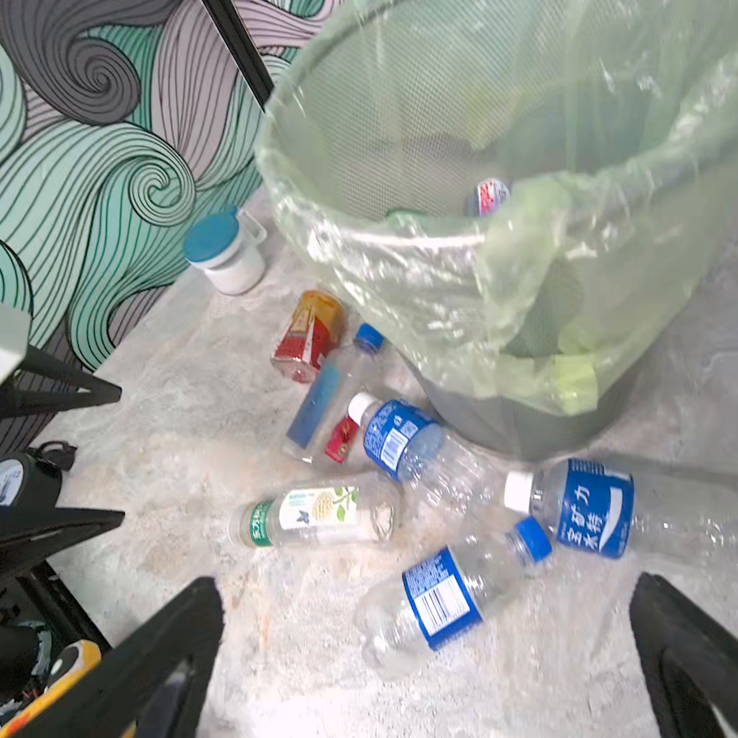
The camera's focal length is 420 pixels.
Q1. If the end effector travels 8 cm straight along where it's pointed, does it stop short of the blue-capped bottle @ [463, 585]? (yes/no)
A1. yes

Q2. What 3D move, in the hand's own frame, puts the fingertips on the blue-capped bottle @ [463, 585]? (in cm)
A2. 3 cm right / 18 cm down / 14 cm forward

